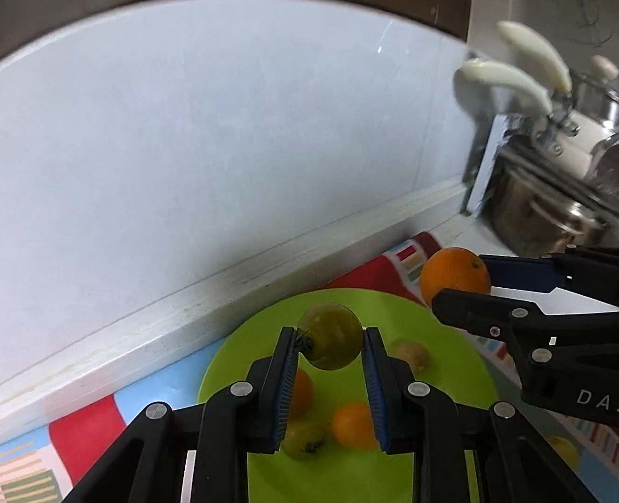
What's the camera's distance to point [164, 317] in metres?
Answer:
0.192
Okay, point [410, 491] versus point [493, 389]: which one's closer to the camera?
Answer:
point [410, 491]
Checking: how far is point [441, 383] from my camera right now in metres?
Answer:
0.190
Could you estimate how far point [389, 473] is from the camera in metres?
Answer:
0.145
